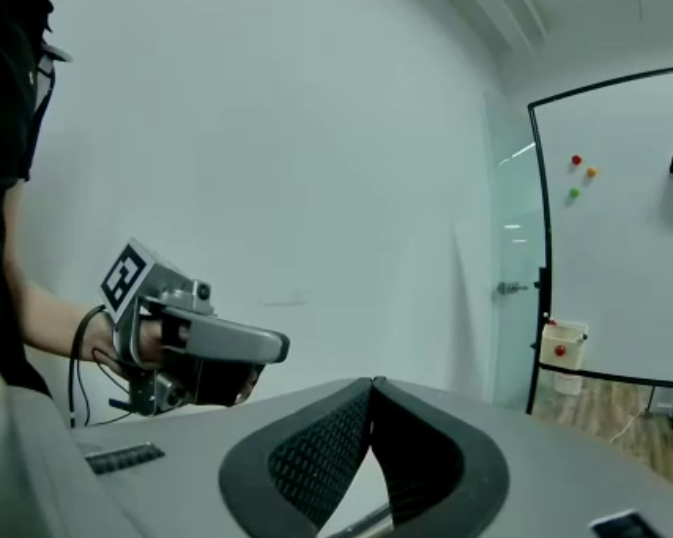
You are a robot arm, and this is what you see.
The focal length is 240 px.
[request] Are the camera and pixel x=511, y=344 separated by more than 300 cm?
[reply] No.
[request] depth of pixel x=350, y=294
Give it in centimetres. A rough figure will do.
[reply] ~73 cm.
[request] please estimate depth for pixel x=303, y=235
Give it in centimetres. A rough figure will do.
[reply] ~65 cm.
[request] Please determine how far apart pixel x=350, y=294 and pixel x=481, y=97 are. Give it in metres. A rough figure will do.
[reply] ~1.72 m.
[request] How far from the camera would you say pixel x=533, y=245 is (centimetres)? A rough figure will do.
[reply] ~133 cm.
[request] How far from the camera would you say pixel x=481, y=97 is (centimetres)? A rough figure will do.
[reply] ~127 cm.
